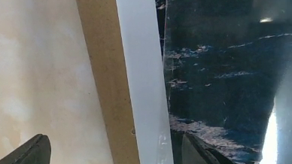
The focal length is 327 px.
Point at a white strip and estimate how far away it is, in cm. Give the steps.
Position in the image: (133, 30)
Edge pixels: (130, 100), (165, 95)
Size in pixels = √((165 − 130)² + (100 − 95)²) = 35 px
Physical size ≈ 1.7 cm
Distance = focal length × physical size ÷ size in pixels = 327 × 1.7 ÷ 35 = 15.9 cm
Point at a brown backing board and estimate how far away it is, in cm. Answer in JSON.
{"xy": [89, 30], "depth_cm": 15.1}
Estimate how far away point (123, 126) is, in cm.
16.1
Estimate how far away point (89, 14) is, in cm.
14.9
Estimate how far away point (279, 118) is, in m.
0.139
